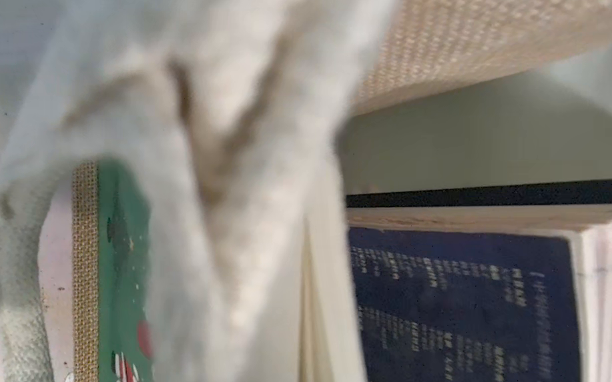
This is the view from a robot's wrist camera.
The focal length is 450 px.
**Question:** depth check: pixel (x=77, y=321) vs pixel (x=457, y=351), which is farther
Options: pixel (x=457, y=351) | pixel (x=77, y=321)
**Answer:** pixel (x=77, y=321)

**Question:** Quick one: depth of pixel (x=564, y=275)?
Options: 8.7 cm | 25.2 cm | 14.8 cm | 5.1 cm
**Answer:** 14.8 cm

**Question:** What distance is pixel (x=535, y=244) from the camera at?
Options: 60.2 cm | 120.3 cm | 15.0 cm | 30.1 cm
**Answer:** 15.0 cm

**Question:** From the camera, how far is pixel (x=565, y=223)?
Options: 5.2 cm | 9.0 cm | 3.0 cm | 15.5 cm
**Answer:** 15.5 cm

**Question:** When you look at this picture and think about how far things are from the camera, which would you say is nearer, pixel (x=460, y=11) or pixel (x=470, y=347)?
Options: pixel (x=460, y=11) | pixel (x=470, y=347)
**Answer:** pixel (x=460, y=11)

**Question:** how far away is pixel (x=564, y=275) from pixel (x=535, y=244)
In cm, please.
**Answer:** 1.0 cm

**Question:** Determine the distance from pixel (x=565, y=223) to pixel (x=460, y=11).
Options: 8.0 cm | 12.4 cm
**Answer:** 8.0 cm

